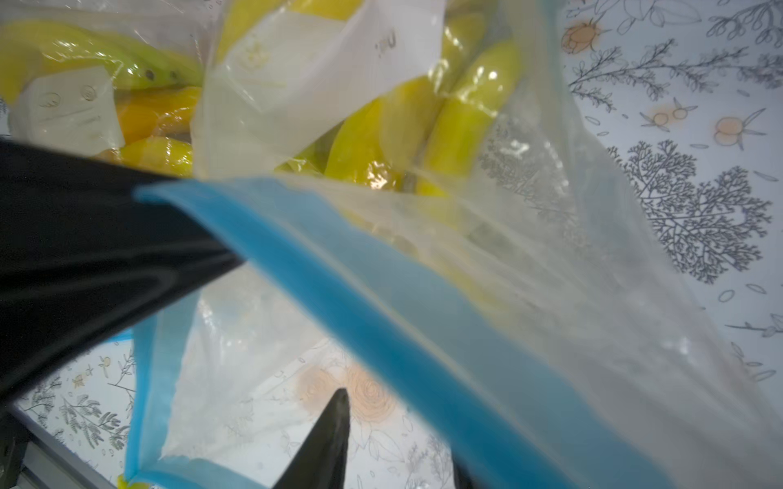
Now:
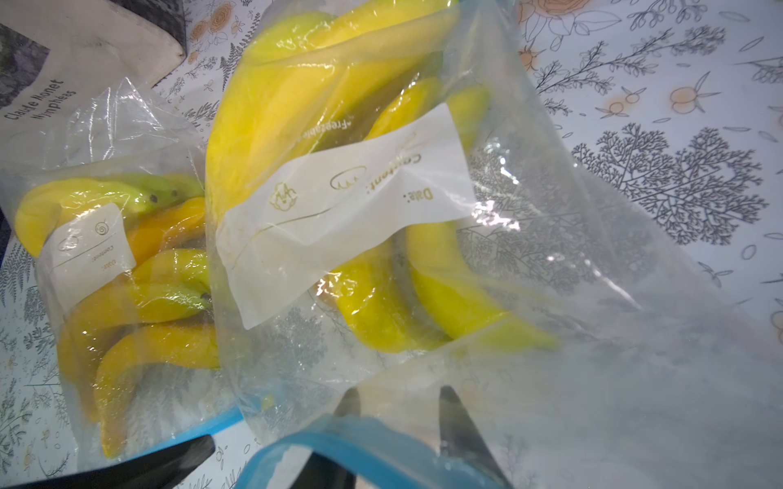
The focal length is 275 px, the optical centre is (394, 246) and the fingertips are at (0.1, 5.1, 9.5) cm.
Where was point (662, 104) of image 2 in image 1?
[706, 130]
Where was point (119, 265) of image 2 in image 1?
[105, 140]
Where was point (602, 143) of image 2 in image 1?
[633, 152]
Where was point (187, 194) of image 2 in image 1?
[187, 79]
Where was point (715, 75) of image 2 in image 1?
[768, 113]
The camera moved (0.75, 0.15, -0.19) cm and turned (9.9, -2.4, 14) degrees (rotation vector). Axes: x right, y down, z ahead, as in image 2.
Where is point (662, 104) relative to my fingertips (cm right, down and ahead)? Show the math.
Same point in image 1: (706, 130)
Lens distortion: small, but non-square pixels can throw off triangulation
Estimated depth ~ 15.5 cm
Right of the camera ~ 15.2 cm
Down from the camera ~ -7.5 cm
From the fingertips = (right, down, depth) - fingertips = (15.2, -7.5, 15.5) - (0.1, 5.1, 9.5) = (15.1, -12.6, 6.0) cm
Is that point where the fingertips would close? no
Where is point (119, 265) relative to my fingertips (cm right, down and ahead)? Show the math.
Same point in image 1: (105, 140)
Lens distortion: small
Corrected for the turn = (105, 140) rotated by (-9.9, 2.4, -14) degrees = (125, 260)
Parallax in x = 125 - 119 = 6 px, too small to triangulate
Estimated depth ~ 20.2 cm
Right of the camera ~ -20.4 cm
Down from the camera ~ 1.3 cm
From the fingertips = (right, down, depth) - fingertips = (-20.4, 1.3, 20.2) - (0.1, 5.1, 9.5) = (-20.5, -3.8, 10.7) cm
Is that point where the fingertips would close? no
